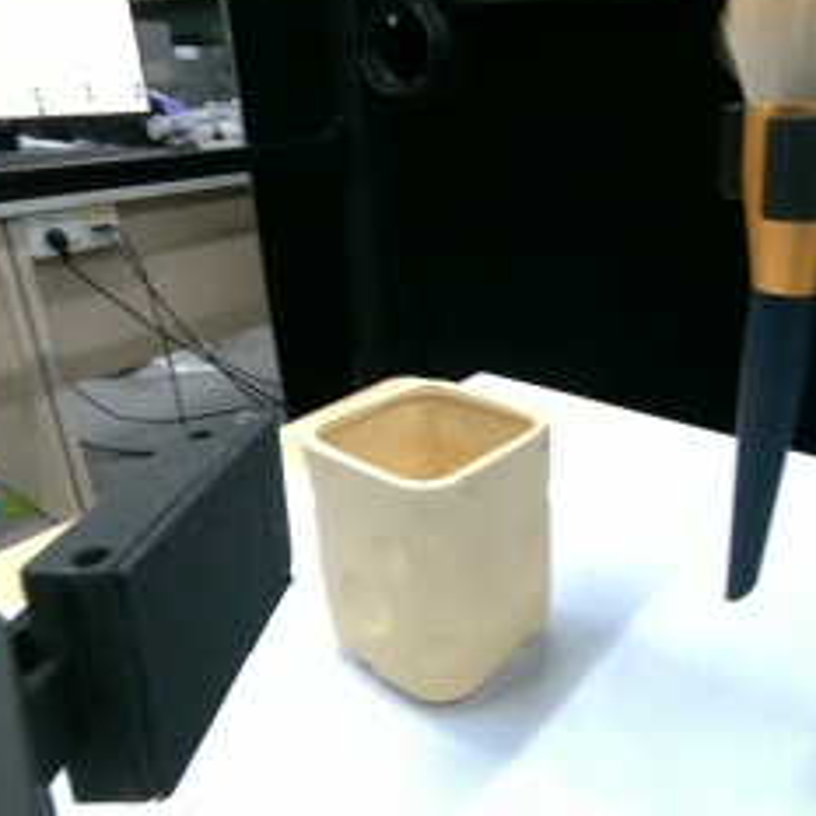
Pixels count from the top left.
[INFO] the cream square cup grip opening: 9.6 cm
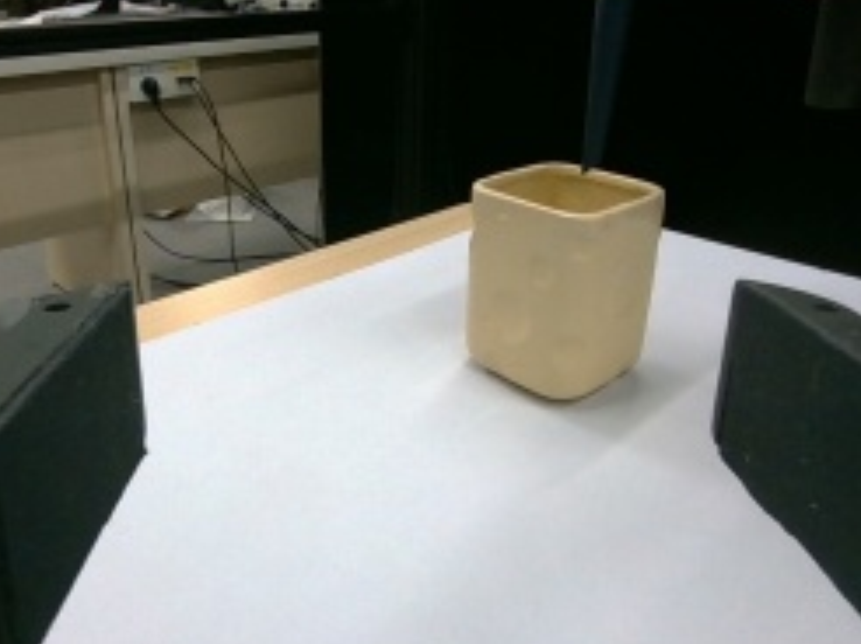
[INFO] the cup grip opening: 9.5 cm
